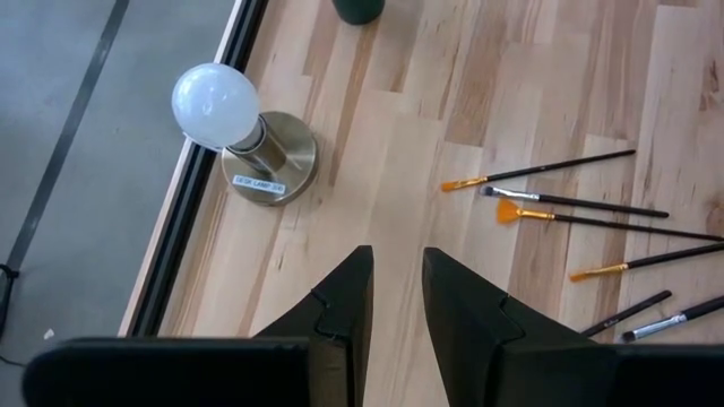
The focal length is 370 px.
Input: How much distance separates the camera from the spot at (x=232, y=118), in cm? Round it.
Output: 25 centimetres
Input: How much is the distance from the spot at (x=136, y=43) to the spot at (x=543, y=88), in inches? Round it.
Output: 70 inches
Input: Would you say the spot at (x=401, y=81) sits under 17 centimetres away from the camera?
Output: No
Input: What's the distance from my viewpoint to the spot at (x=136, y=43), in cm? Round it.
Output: 157 centimetres
